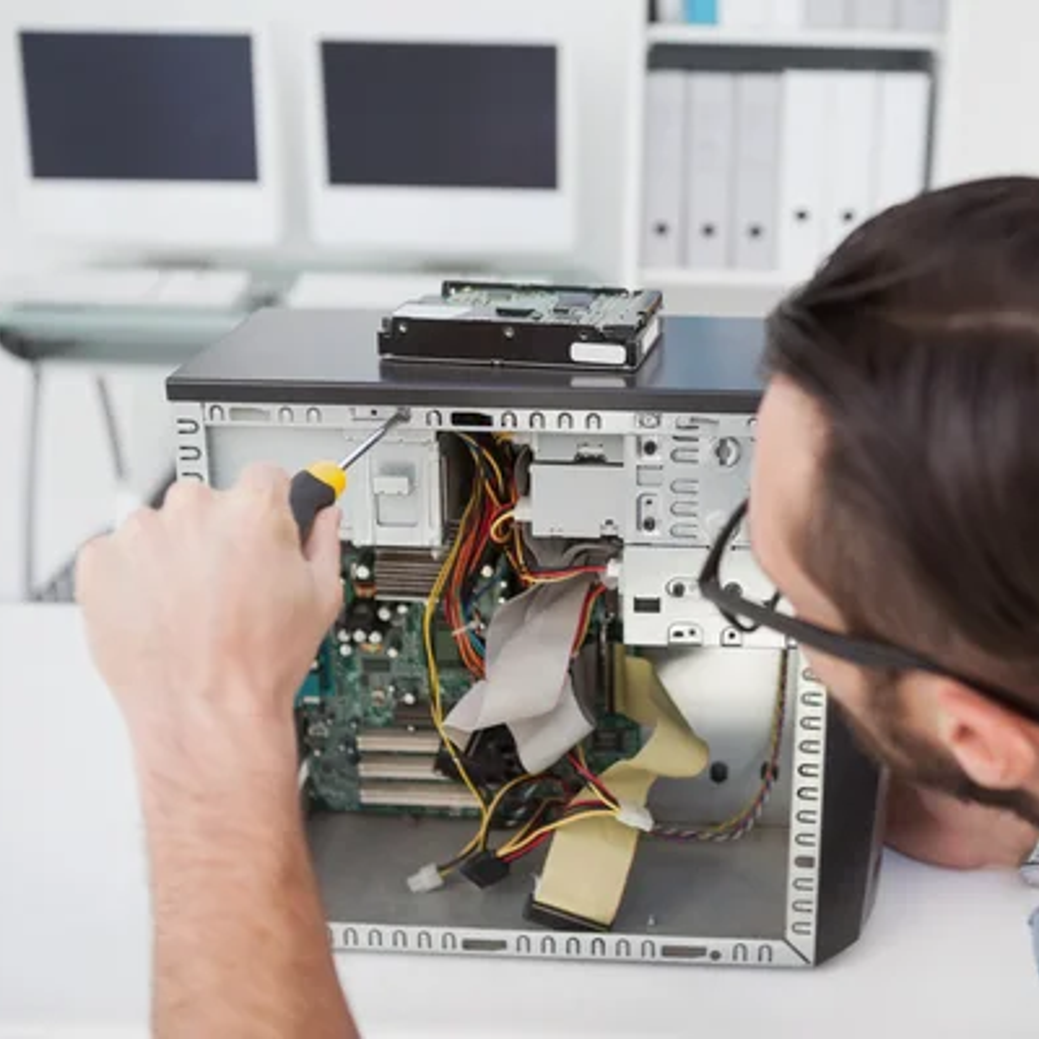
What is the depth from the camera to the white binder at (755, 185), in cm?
243.0
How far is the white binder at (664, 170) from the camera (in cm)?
243.6
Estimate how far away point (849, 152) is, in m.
2.42
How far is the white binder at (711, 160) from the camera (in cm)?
243.0
